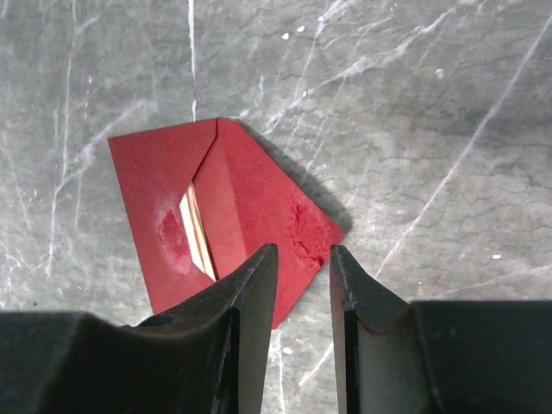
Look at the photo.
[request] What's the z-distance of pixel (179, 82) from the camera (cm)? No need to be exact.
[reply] 27
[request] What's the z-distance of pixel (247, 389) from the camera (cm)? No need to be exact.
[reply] 9
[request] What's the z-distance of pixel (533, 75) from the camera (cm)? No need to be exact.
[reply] 17
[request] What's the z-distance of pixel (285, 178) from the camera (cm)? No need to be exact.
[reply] 24
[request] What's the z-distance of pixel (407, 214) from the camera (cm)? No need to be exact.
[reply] 22
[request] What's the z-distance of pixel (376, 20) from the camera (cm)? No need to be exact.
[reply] 20
